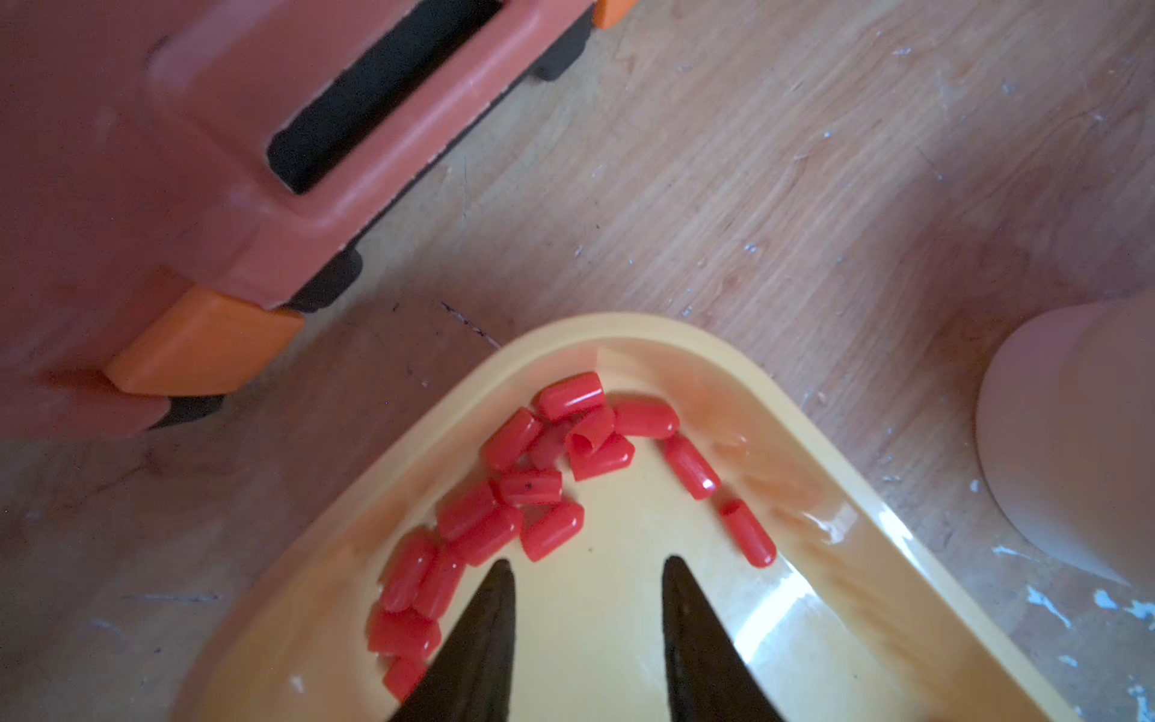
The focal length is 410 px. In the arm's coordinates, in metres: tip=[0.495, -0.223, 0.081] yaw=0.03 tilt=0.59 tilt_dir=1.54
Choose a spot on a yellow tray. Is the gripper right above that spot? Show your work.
Yellow tray: at (864, 638)
Spot straight below the gripper: (579, 518)
Error right in the picture: about 0.107 m
Error up in the picture: about -0.044 m
Picture right, in the arm's axes = (cos(yaw), sin(yaw)) = (cos(0.03), sin(0.03)) = (1.000, 0.030)
Picture up, in the arm's axes = (-sin(yaw), cos(yaw)) = (-0.030, 1.000)
Move = error right * picture right + error up * picture up = 0.107 * (1.000, 0.030) + (-0.044) * (-0.030, 1.000) = (0.108, -0.041) m
New position = tip + move = (0.495, -0.223) + (0.108, -0.041) = (0.603, -0.264) m
Length of the move = sqrt(0.108^2 + (-0.041)^2) = 0.116 m
Lined up (within 0.02 m)? 0.116 >= 0.02, so no
